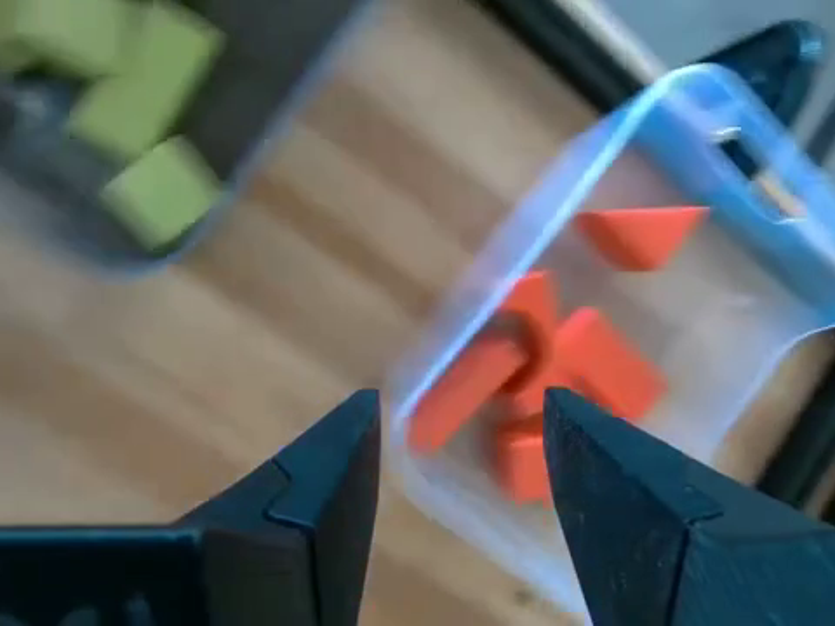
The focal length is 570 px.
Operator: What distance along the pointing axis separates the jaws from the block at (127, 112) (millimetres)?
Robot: 140 mm
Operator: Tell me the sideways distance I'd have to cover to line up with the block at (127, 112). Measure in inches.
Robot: Left: 4.9 in
